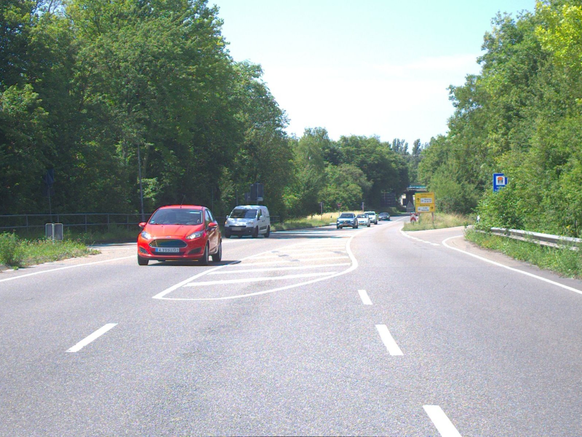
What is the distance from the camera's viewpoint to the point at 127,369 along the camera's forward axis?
10.8 meters

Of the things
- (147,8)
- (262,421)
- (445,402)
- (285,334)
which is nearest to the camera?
(262,421)

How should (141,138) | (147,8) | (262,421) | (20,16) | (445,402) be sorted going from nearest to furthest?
(262,421), (445,402), (20,16), (141,138), (147,8)

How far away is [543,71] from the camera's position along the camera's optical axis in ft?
177

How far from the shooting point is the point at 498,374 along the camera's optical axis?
10.9 m

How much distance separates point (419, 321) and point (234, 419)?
7318mm

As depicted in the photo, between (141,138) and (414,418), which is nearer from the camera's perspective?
(414,418)

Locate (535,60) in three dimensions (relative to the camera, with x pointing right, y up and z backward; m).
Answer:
(10.93, 7.03, -55.77)

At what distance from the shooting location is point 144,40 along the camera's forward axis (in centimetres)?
6473

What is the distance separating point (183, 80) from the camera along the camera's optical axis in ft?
235

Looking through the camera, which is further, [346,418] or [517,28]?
[517,28]

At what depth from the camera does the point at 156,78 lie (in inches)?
2562

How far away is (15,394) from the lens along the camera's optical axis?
9532mm

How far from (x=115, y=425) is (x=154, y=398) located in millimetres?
984

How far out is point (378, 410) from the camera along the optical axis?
8987 millimetres

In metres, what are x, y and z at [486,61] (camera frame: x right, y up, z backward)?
(9.86, 7.85, -62.83)

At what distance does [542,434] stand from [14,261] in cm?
2132

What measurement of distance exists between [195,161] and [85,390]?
68.0 meters

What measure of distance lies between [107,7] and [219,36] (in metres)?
6.48

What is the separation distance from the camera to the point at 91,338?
1344 cm

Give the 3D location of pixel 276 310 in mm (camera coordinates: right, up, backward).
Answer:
(-195, -1251, -17026)

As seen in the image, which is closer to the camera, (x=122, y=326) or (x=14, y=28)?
(x=122, y=326)

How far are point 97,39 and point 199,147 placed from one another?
13249 mm
